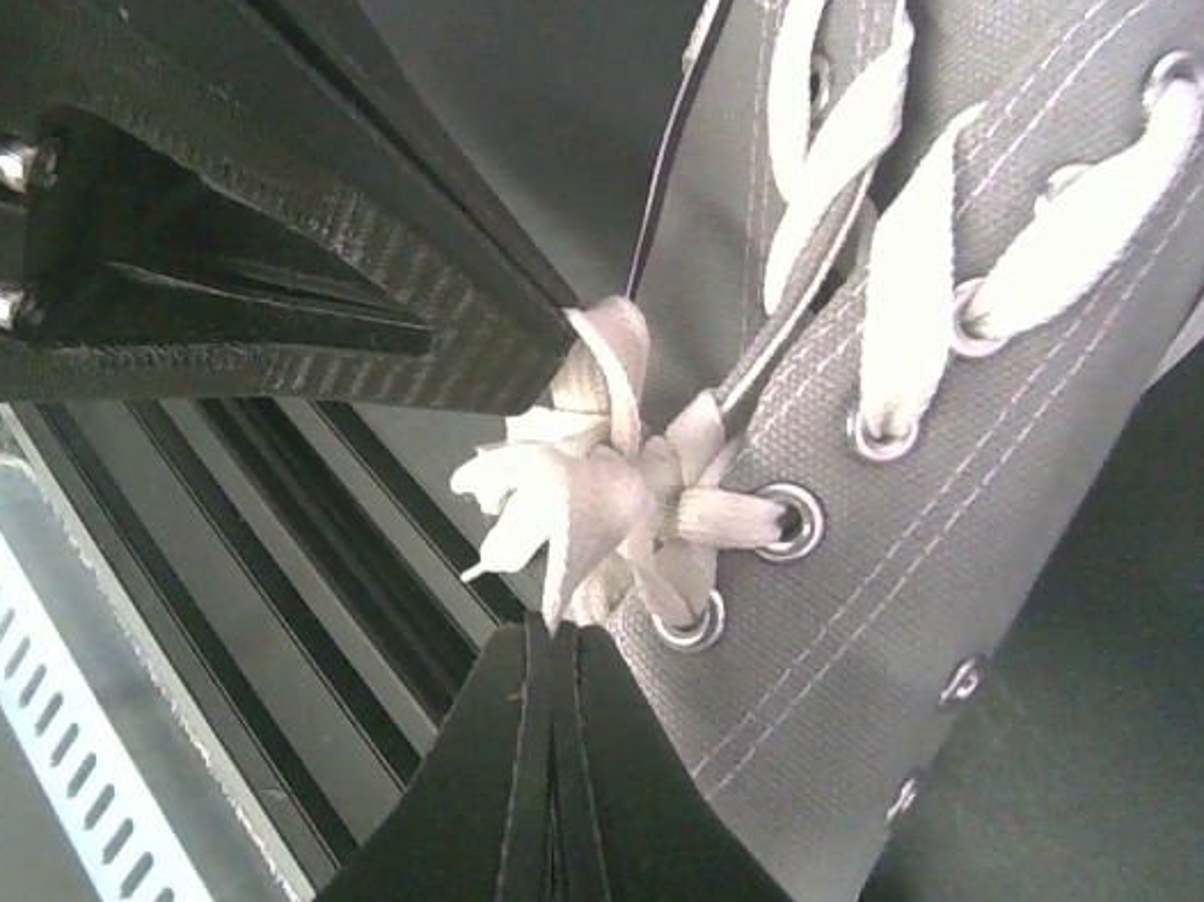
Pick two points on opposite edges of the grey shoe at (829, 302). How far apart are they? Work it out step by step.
True span ≈ 7.3 cm
Edges: (657, 213), (1110, 447)
Span in the image = √((1110 - 657)² + (447 - 213)²) = 510 px
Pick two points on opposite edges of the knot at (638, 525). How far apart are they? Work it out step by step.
True span ≈ 3.3 cm
Edges: (521, 415), (708, 591)
Span in the image = √((708 - 521)² + (591 - 415)²) = 257 px
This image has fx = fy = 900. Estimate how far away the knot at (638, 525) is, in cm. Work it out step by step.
Depth = focal length · true span / span in the image = 900 · 3.3 / 257 = 11.6 cm
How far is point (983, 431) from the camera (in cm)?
10.3
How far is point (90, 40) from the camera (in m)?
0.079
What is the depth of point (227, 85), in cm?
8.5
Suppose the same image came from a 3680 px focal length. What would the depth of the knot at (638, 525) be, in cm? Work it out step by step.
Depth = focal length · true span / span in the image = 3680 · 3.3 / 257 = 47.3 cm
